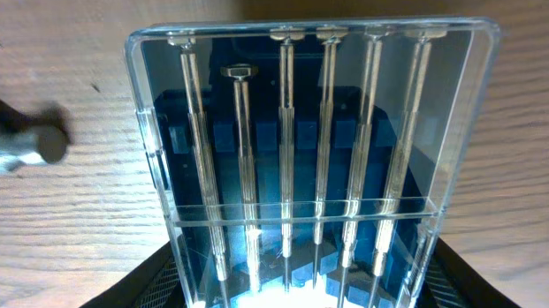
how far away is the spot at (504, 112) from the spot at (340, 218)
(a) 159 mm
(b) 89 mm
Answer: b
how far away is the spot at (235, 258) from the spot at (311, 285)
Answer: 23 mm
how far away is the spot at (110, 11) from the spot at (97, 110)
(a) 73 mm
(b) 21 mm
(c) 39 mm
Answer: c
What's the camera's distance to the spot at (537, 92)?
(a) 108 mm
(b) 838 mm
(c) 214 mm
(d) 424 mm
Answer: a
